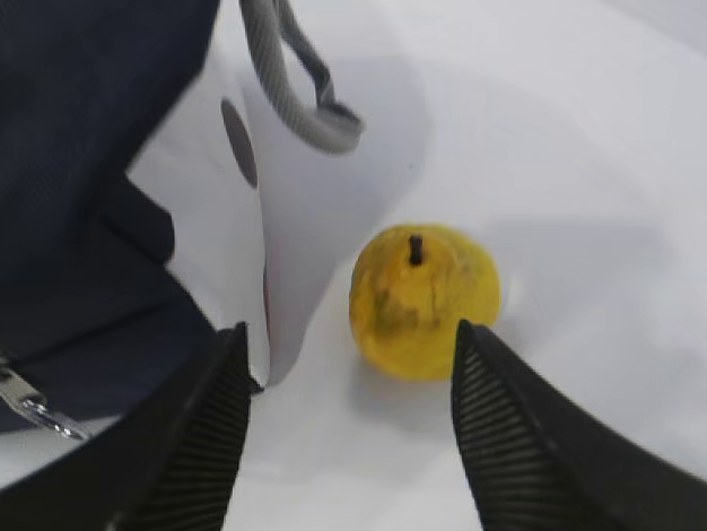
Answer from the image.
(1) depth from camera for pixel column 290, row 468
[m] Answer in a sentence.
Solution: The distance from the camera to pixel column 290, row 468 is 0.25 m.
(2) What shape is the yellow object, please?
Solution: The yellow object is roughly round.
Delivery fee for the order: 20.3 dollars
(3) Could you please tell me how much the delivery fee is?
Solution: The delivery fee is 20.3 dollars.
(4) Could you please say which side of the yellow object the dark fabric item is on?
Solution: The dark fabric item is to the left of the yellow object.
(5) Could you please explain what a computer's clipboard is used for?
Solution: A clipboard temporarily holds copied or cut content so that it can be pasted elsewhere.
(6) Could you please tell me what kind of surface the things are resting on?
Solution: A plain white surface
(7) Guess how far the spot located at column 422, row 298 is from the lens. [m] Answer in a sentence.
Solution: In this image, the depth of the spot located at column 422, row 298 is roughly 0.21 m.
